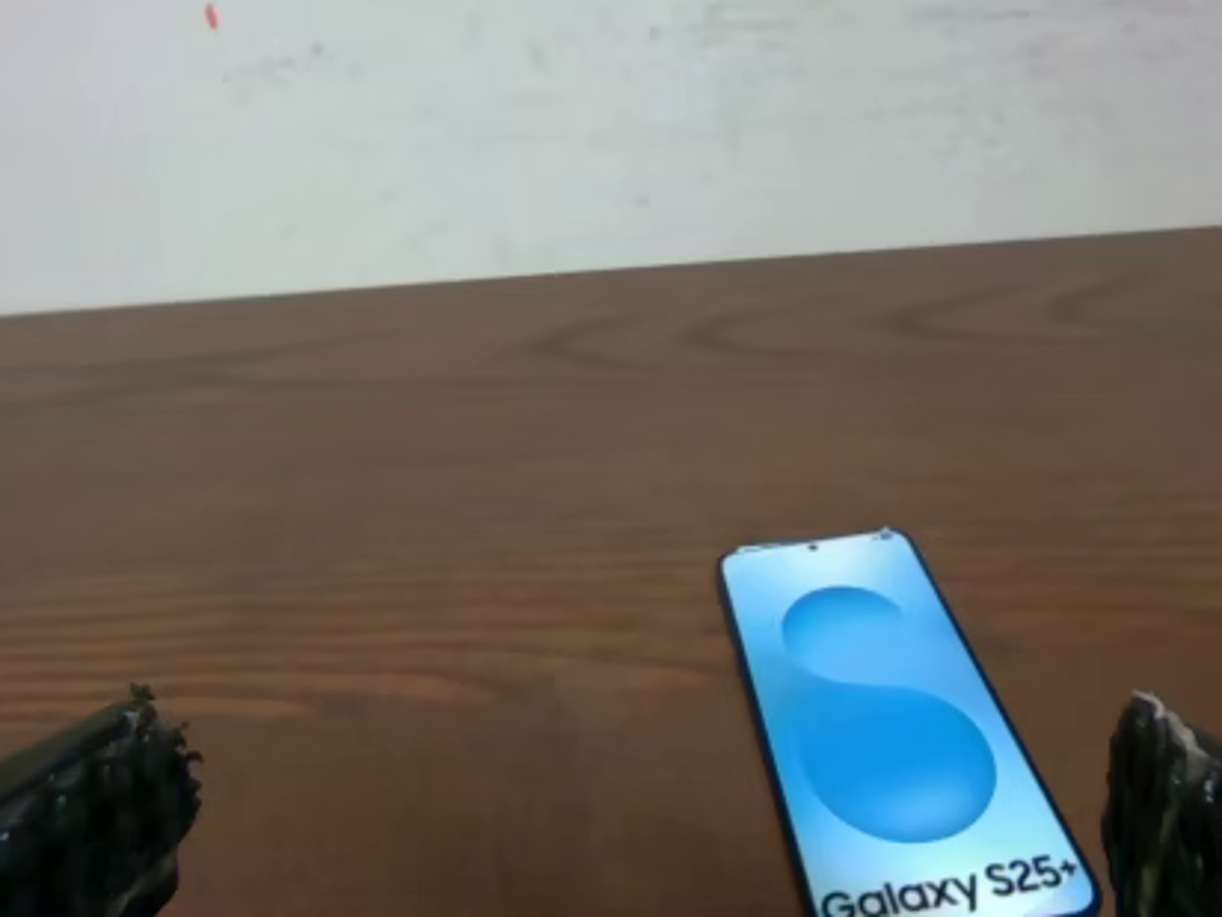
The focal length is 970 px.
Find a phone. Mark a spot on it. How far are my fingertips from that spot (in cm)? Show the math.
Where the fingertips would meet: at (647, 769), depth ~ 9.5 cm
Phone: at (941, 868), depth ~ 25.5 cm
Ahead = object depth - fingertip depth = 25.5 - 9.5 = 16.0 cm
Right of the fingertips ~ 7.7 cm
Down from the fingertips ~ 8.3 cm
Straight-line distance = sqrt(ahead**2 + right**2 + down**2) = sqrt(16.0**2 + 7.7**2 + 8.3**2) = 19.6 cm
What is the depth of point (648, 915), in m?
0.256
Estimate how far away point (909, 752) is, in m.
0.286
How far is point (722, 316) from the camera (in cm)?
55.6
